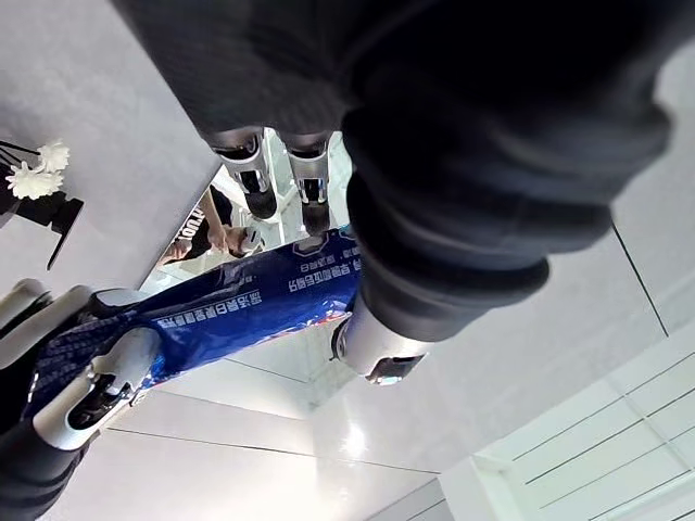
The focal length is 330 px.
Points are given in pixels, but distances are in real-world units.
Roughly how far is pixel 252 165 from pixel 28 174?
38.2 centimetres

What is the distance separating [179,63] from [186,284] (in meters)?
0.124

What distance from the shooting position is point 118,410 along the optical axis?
0.135 m

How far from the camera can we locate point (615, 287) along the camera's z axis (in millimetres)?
913

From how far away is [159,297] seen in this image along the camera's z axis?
0.163 m

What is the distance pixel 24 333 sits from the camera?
159 millimetres

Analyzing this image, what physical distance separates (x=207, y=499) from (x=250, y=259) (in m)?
1.557

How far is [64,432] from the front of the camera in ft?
0.422

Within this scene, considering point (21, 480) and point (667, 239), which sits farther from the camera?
point (667, 239)

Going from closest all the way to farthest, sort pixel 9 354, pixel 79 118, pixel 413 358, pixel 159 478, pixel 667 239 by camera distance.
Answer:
pixel 413 358, pixel 9 354, pixel 79 118, pixel 667 239, pixel 159 478

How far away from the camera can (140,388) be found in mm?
142

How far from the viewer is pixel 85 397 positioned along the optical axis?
13.0cm

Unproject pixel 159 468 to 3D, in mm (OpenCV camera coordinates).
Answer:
(-645, 647, 1075)

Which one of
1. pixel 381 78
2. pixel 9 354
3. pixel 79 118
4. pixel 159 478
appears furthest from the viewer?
pixel 159 478

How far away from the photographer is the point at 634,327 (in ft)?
3.481

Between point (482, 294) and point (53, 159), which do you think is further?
point (53, 159)

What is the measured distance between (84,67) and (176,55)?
447 mm

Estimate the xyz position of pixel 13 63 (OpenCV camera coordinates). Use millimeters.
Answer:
(-370, -227, 341)

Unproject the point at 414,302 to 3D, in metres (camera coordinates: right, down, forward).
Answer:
(0.013, 0.006, 0.069)

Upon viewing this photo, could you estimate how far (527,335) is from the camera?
104.5 centimetres

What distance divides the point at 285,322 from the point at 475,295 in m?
0.117

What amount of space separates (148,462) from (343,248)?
125.5cm

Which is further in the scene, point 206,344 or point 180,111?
point 180,111
